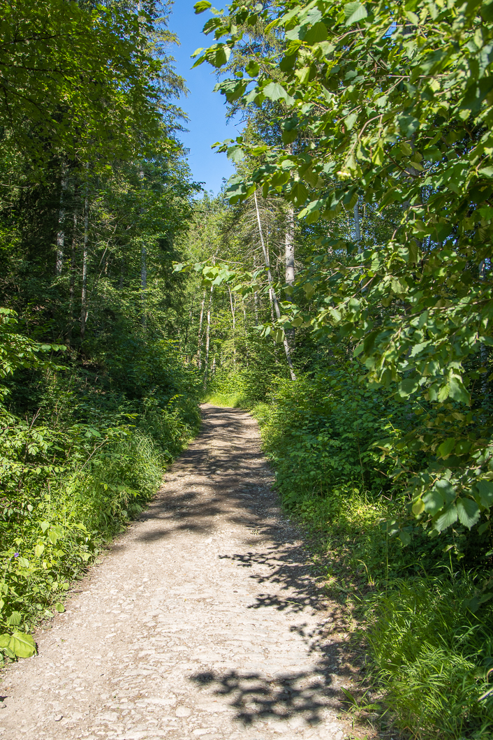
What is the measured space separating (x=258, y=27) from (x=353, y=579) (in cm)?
1321

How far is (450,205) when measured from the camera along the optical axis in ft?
8.31

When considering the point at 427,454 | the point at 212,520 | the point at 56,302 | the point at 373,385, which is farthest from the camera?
the point at 56,302

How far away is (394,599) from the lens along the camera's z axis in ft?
11.5

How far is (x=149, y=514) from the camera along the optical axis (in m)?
7.17

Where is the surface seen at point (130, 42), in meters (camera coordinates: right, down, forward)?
(-1.76, -4.93, 7.11)

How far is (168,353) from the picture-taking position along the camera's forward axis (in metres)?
14.0

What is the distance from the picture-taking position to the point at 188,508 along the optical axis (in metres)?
7.51

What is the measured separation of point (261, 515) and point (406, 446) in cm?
479

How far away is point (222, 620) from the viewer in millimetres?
4076

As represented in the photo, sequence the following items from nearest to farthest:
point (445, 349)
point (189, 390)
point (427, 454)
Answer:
point (445, 349) < point (427, 454) < point (189, 390)

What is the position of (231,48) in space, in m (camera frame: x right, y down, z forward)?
(-0.07, -1.53, 2.26)

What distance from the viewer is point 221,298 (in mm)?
36181

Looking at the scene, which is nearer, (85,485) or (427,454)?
(427,454)

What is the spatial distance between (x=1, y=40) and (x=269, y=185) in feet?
17.1

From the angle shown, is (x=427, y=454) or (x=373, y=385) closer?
(x=373, y=385)

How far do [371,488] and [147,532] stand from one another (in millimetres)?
3205

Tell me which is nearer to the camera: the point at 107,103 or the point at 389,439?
the point at 389,439

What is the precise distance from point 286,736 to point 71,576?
2.95 meters

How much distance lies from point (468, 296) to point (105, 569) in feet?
15.7

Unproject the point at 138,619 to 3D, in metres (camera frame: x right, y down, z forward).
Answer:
(-1.01, 2.33, 4.13)

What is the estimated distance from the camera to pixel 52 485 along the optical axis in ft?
18.1

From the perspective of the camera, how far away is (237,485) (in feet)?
29.3
